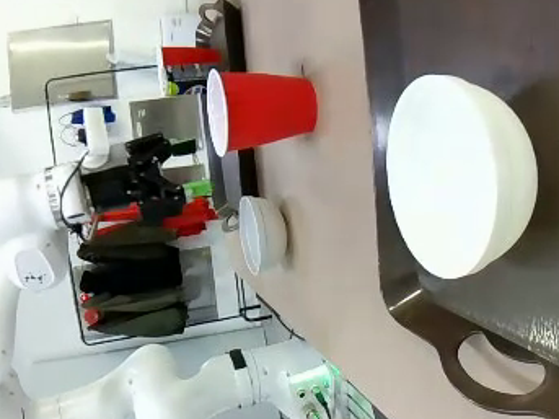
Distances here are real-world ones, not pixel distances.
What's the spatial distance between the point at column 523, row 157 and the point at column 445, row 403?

9.9 in

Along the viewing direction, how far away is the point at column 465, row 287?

15.8 in

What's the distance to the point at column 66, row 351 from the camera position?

163.0 in

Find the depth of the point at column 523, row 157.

11.0 in

